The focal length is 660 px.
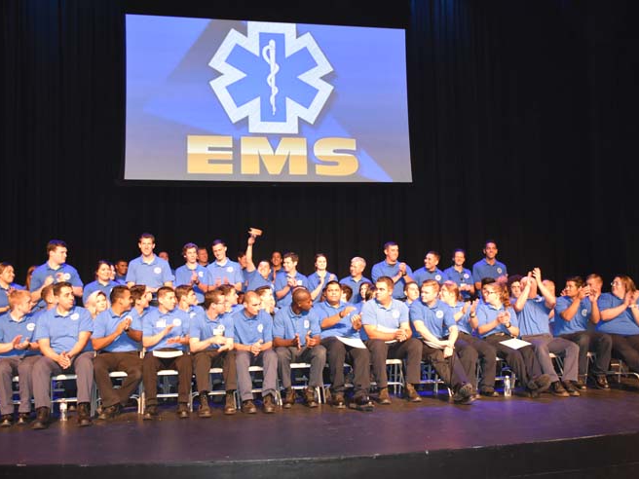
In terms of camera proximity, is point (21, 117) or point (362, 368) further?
point (21, 117)

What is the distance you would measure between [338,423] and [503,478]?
1.26m

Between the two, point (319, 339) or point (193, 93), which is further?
point (193, 93)

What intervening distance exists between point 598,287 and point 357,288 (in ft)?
7.97

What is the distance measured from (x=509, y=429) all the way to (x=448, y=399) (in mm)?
1265

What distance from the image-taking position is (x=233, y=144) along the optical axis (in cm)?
813

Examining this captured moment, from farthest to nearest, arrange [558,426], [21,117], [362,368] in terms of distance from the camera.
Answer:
[21,117], [362,368], [558,426]

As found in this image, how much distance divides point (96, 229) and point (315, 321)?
3652mm

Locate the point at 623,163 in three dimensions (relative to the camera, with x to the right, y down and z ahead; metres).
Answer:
(3.99, -1.00, 8.66)

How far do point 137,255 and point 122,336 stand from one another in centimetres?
276

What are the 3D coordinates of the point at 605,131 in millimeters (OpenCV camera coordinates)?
(3835, -1444, 8859)

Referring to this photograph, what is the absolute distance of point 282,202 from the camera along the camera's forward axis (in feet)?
28.8

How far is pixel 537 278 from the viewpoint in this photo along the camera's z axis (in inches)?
245

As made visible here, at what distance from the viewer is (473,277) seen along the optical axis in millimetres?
8254

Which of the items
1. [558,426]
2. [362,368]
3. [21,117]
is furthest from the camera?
[21,117]

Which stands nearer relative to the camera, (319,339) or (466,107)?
(319,339)

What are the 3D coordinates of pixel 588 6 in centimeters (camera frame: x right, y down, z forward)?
(367, -318, 900)

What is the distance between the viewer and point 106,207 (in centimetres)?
820

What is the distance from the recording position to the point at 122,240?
8228 mm

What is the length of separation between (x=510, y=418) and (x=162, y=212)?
16.8ft

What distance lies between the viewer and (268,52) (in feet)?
27.5

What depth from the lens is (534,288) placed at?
6438 millimetres

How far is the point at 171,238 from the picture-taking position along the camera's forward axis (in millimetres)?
8364
